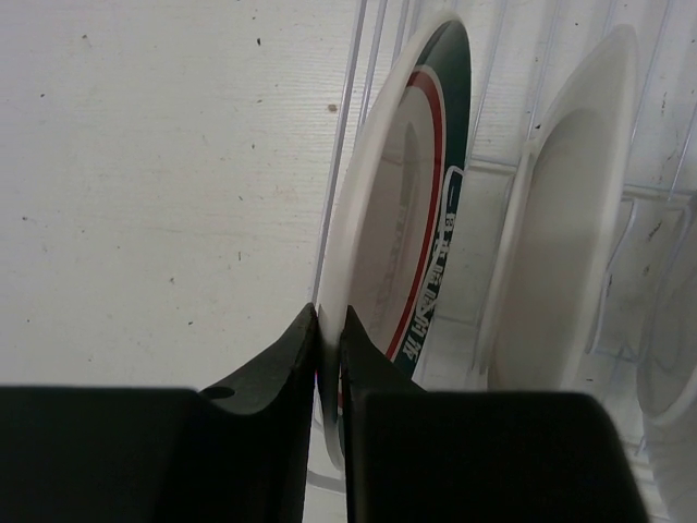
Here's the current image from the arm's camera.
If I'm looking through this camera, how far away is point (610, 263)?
289 millimeters
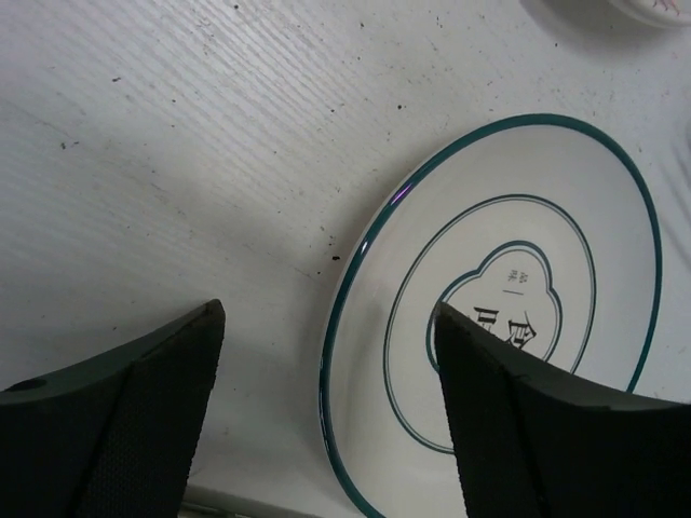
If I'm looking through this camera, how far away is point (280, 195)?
151 millimeters
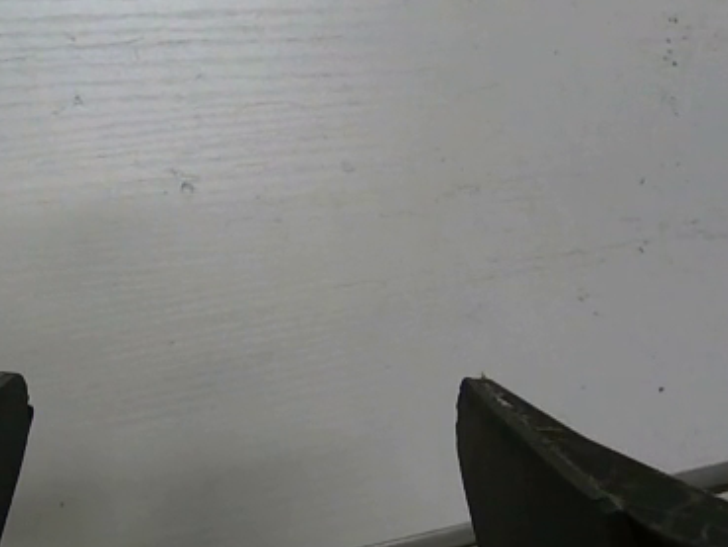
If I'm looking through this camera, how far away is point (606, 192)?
293 millimeters
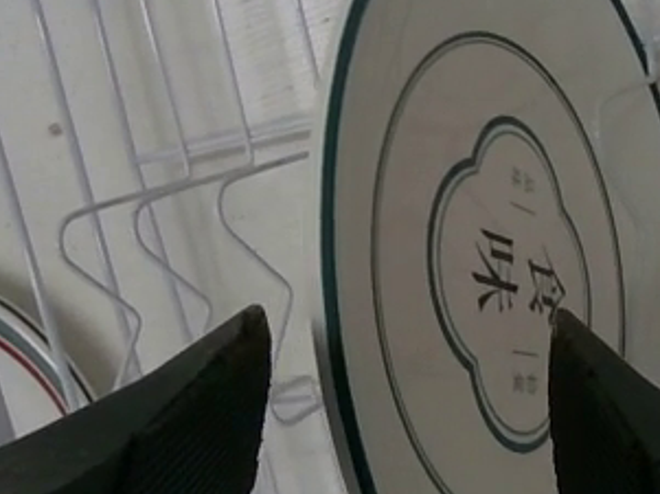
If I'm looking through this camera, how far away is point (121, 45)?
370 millimeters
